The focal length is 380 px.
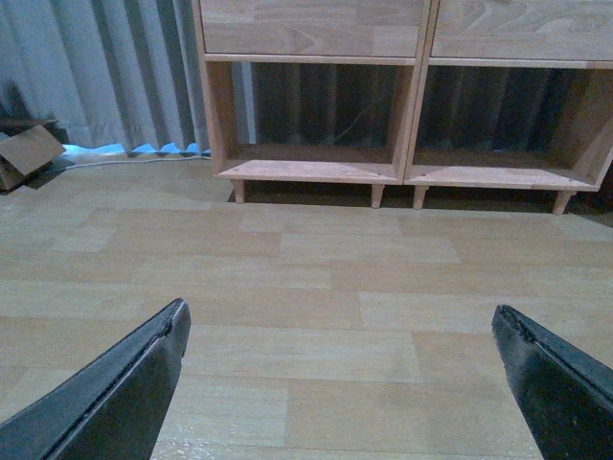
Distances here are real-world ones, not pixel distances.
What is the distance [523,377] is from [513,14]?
44.56 inches

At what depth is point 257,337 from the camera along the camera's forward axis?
79.4 cm

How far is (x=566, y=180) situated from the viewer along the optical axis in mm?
1248

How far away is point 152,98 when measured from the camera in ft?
5.104

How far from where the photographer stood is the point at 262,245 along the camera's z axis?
1069 mm

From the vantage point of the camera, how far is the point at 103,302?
34.42 inches

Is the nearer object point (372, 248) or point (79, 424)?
point (79, 424)

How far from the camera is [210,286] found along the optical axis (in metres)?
0.926

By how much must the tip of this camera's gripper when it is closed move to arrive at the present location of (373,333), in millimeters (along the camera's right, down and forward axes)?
(132, 184, 704)

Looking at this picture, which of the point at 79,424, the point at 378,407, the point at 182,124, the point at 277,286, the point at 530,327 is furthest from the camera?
the point at 182,124

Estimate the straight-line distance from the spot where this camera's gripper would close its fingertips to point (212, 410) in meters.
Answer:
0.640

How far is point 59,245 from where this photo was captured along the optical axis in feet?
3.481

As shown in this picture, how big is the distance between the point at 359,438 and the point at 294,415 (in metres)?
0.114

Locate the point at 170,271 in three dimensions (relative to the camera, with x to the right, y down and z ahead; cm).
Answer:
(-34.6, 9.2, 97.1)

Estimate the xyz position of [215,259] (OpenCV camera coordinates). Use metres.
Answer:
(-0.241, 0.063, 1.014)

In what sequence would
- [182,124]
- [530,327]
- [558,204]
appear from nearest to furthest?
1. [530,327]
2. [558,204]
3. [182,124]

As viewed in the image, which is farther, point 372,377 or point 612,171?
point 612,171

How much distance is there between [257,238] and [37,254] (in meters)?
0.593

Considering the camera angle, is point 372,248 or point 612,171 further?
point 612,171

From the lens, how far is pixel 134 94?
154.4cm

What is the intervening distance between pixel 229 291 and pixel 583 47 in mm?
1089

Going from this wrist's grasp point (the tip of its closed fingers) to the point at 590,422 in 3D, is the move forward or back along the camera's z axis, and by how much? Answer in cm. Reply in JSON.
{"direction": "back", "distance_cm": 3.1}

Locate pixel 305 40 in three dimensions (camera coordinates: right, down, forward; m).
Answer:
(-0.003, -0.513, 1.003)

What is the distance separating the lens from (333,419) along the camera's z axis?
644mm

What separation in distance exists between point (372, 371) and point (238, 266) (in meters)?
0.436

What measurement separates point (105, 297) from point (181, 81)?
0.966m

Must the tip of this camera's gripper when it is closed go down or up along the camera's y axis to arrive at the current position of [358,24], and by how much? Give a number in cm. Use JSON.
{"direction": "up", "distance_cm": 56.2}
